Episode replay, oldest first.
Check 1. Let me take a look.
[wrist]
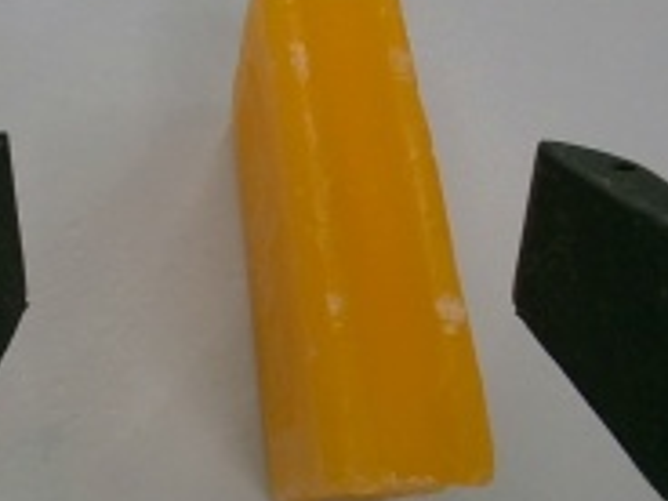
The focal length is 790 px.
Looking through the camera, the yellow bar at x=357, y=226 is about 14.3 centimeters away.
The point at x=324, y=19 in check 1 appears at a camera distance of 15.7 centimeters.
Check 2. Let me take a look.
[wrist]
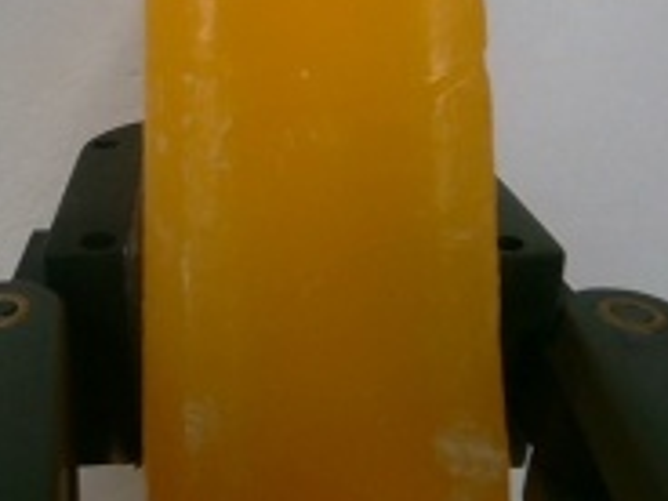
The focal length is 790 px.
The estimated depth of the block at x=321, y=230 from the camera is 7.3 centimeters.
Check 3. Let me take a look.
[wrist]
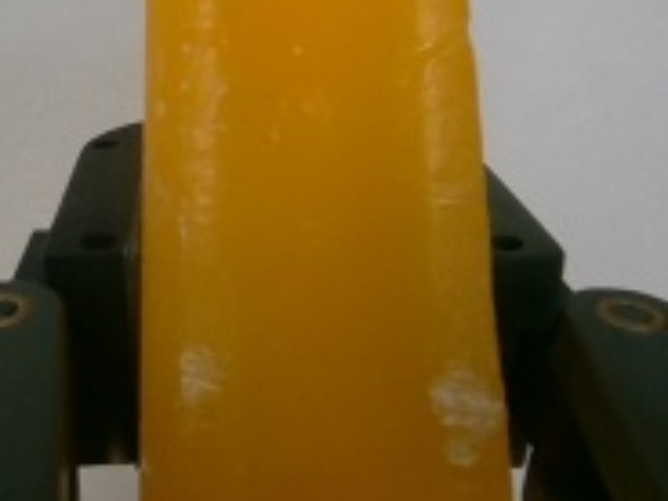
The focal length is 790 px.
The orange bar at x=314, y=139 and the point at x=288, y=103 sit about 0.5 centimeters from each other.
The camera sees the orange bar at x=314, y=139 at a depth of 7.9 centimeters.
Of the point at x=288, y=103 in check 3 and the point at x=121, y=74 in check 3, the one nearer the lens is the point at x=288, y=103 in check 3.
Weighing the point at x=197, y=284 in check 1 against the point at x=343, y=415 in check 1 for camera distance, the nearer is the point at x=343, y=415 in check 1.
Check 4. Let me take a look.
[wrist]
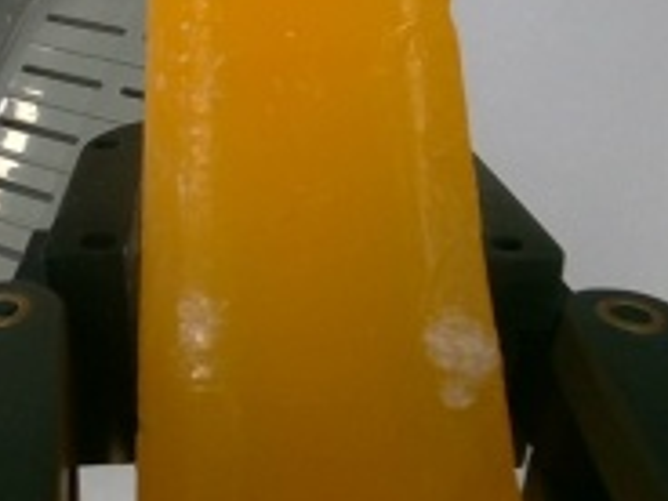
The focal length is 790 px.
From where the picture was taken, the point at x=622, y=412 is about 6.8 centimeters away.
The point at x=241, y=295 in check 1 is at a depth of 20.3 centimeters.
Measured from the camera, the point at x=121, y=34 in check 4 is 20.3 centimeters away.
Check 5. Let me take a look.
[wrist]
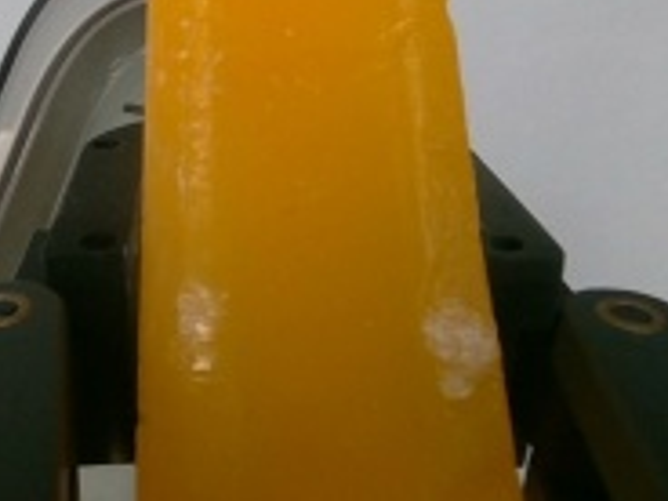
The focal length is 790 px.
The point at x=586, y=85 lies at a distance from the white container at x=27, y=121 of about 14.8 centimeters.
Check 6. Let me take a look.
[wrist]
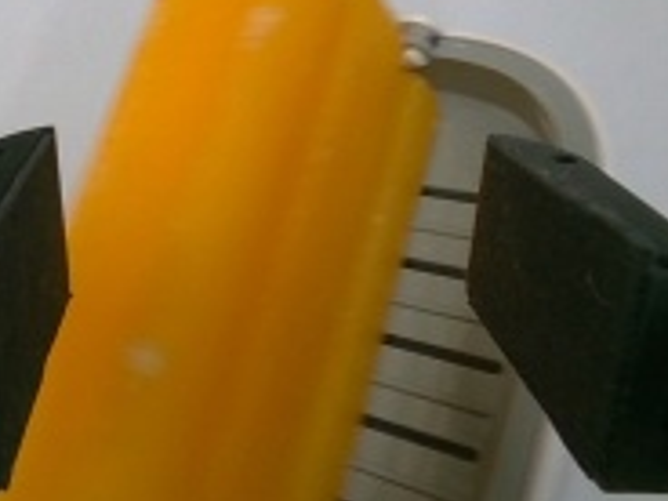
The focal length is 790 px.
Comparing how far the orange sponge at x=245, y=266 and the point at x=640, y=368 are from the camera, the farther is the orange sponge at x=245, y=266.
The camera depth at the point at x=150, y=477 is 12.1 centimeters.
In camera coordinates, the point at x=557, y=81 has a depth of 16.0 centimeters.
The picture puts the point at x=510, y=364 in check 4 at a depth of 8.8 centimeters.
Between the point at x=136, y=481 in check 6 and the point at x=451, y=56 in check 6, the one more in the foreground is the point at x=136, y=481 in check 6.
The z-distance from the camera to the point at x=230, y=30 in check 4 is 8.4 centimeters.
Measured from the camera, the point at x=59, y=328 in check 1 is 18.8 centimeters away.
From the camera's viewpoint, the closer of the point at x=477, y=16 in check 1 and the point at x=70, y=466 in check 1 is the point at x=70, y=466 in check 1.
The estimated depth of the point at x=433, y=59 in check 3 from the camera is 8.3 centimeters.
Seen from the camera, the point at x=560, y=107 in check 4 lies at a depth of 25.1 centimeters.
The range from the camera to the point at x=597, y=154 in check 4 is 25.0 centimeters.
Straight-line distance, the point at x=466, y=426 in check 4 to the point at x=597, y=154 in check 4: 19.2 centimeters.
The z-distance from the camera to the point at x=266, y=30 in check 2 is 7.2 centimeters.
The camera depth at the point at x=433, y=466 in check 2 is 7.3 centimeters.
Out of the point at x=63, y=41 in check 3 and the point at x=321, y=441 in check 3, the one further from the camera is the point at x=63, y=41 in check 3.
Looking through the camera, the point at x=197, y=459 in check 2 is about 7.0 centimeters away.
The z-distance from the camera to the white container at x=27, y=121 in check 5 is 16.3 centimeters.
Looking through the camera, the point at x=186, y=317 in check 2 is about 7.2 centimeters away.
